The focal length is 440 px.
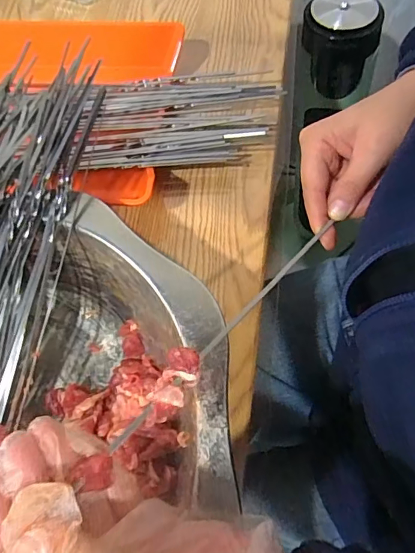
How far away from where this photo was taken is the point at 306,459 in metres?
0.455

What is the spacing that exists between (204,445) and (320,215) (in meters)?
0.175

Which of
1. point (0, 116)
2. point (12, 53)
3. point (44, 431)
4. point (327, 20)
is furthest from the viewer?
point (327, 20)

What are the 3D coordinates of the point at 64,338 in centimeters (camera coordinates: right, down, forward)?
(-11.7, 4.8, 38.3)

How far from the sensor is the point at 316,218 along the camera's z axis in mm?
326

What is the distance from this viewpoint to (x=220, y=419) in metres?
0.282

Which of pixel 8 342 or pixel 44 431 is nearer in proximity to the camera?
pixel 44 431

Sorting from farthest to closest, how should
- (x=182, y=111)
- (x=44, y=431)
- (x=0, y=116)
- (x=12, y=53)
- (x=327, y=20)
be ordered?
(x=327, y=20), (x=12, y=53), (x=182, y=111), (x=0, y=116), (x=44, y=431)

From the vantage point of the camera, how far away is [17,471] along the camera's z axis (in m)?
0.215

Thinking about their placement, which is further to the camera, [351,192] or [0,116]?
[0,116]

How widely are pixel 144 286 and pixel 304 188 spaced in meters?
0.140

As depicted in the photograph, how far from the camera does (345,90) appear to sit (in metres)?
0.687

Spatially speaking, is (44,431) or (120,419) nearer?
(44,431)

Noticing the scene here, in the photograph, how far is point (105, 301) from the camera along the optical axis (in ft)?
1.240

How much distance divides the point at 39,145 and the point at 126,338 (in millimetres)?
166

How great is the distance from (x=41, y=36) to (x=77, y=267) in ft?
0.957

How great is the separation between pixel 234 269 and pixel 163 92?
0.682ft

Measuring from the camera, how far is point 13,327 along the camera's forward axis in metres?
0.345

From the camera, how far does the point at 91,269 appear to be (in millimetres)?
369

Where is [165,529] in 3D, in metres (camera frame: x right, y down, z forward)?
(-0.019, 0.117, 0.230)

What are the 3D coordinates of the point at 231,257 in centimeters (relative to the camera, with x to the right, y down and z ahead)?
(2.2, -1.9, 40.1)

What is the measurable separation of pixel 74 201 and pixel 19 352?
12.0 centimetres

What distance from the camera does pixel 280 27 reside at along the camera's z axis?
517 millimetres
